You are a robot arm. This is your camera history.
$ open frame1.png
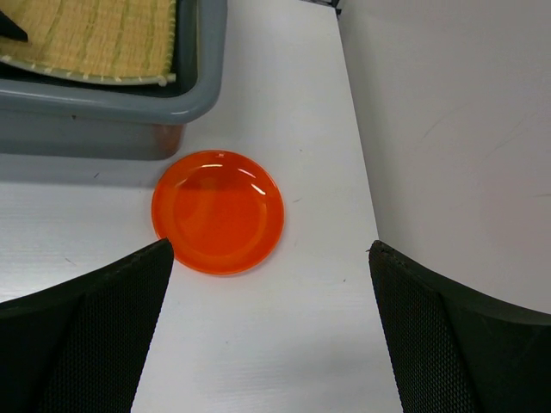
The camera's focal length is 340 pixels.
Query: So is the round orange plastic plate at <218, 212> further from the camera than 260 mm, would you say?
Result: Yes
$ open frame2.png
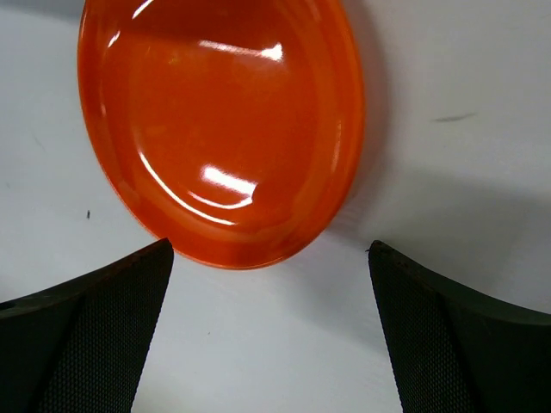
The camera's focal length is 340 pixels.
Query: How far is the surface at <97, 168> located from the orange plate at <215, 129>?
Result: 101 mm
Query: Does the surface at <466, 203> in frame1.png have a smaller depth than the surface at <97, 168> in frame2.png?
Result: No
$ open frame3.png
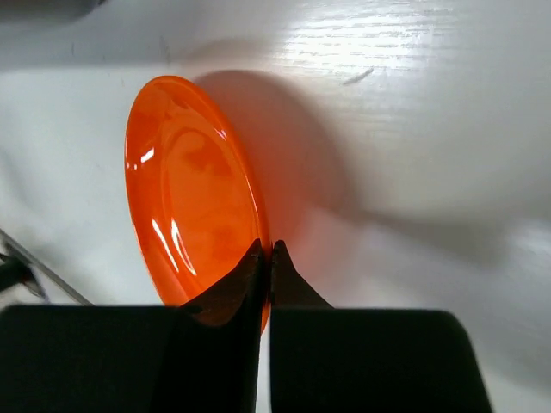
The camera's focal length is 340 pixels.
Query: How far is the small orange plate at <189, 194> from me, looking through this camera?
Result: 214 mm
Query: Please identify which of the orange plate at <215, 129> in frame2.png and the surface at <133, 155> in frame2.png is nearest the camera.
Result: The orange plate at <215, 129> in frame2.png
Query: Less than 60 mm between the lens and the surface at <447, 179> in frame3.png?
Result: No
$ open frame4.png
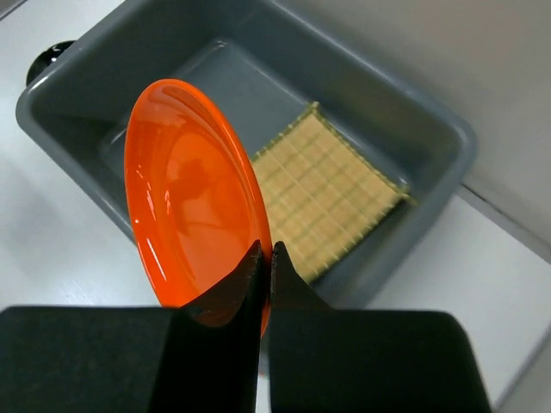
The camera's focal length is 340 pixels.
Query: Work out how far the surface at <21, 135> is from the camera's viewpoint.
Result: 602 mm
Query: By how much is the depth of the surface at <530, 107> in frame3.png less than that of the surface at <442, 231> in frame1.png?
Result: 283 mm
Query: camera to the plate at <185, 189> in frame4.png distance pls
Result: 216 mm
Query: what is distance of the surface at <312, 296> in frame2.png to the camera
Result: 173 mm
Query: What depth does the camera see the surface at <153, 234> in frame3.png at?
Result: 242 mm
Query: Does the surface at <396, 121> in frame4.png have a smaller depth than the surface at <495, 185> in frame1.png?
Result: No
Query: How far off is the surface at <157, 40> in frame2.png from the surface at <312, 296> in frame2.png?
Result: 146 mm
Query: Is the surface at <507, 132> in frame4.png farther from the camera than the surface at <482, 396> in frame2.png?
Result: Yes
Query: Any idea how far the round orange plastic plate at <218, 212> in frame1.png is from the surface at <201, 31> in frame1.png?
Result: 191 mm
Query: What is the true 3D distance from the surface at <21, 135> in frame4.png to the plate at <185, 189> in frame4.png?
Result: 575 mm
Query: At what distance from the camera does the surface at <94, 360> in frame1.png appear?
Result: 89 mm
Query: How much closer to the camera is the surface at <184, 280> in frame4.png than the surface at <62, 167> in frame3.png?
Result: 131 mm
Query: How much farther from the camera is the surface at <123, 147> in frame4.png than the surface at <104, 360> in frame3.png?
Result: 549 mm
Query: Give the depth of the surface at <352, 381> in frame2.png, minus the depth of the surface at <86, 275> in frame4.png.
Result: -345 mm
